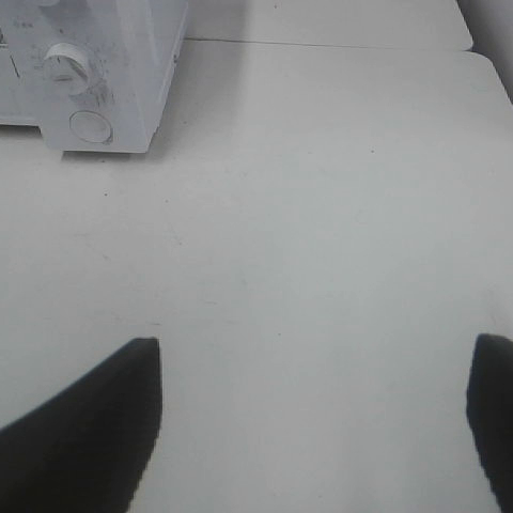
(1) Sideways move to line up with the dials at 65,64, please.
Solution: My estimate is 19 cm left.
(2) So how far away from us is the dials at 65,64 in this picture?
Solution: 43 cm, roughly.
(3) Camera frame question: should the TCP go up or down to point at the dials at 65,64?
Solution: Go up to aim at the dials at 65,64.
